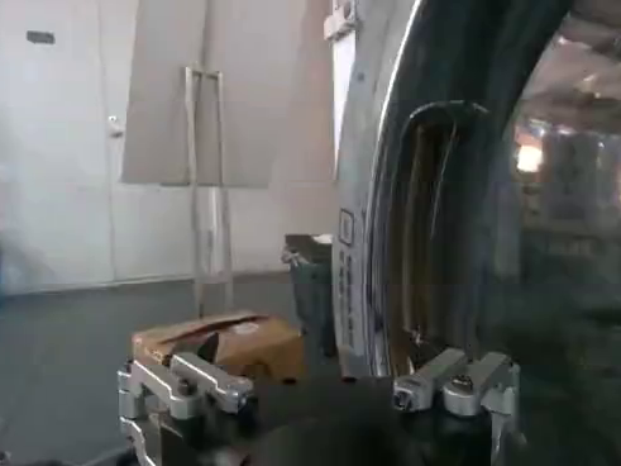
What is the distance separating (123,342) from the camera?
2.01 meters

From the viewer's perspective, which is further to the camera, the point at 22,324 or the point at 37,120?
the point at 37,120

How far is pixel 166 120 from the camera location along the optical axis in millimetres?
1353

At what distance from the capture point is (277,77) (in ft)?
5.17

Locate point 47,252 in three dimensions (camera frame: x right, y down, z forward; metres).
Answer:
(-1.999, 0.148, 3.075)

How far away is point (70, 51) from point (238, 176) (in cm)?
240.2

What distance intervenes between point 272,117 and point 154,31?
20.05 inches

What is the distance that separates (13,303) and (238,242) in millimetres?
1643

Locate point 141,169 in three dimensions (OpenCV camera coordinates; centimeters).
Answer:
(-55.9, -21.0, 135.6)

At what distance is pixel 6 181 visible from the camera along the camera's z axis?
2.94 m

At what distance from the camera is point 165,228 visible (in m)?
3.44

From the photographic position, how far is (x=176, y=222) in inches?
136.85

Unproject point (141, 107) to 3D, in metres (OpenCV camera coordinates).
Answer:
(-0.530, -0.392, 1.288)

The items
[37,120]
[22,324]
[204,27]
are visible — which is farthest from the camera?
[37,120]

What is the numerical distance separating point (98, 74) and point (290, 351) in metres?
3.03

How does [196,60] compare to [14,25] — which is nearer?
[196,60]

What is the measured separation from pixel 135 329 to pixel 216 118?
52.17 inches

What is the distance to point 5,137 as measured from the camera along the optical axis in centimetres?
291.3

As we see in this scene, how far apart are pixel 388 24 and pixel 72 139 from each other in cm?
348.6

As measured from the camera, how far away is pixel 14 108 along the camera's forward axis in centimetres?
292.2

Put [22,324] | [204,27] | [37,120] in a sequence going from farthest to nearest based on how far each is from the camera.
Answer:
[37,120] > [22,324] > [204,27]

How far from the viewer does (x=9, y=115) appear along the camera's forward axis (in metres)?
2.92

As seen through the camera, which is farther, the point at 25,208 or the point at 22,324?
the point at 25,208
